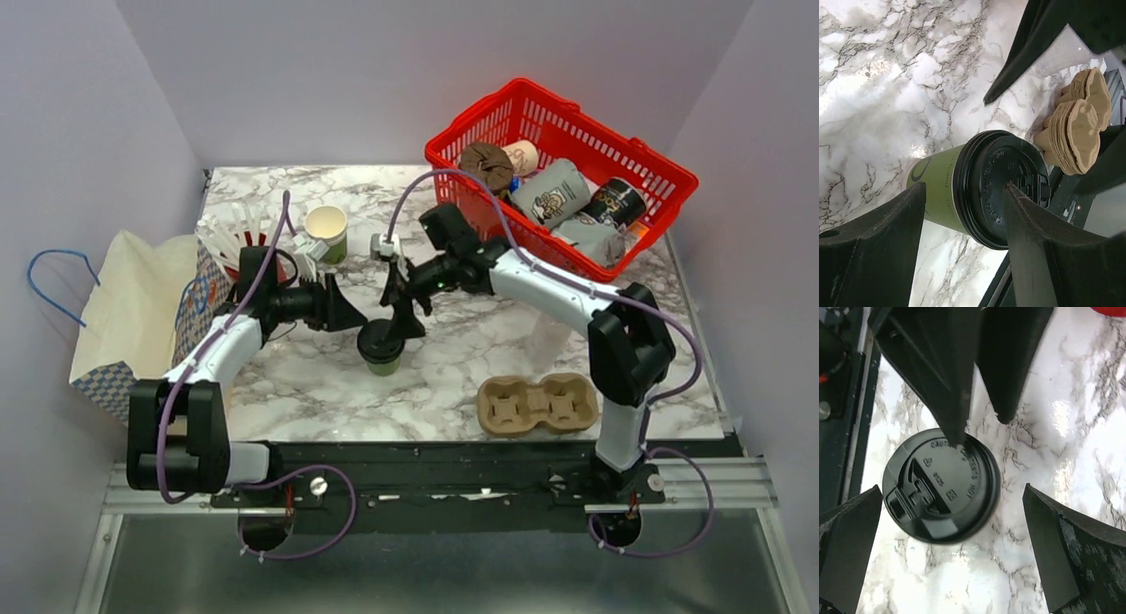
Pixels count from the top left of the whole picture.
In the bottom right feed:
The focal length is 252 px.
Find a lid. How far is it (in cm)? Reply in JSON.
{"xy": [940, 489], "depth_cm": 17.7}
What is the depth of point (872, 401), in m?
0.368
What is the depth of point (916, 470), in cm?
18.4
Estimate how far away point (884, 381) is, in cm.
36.6
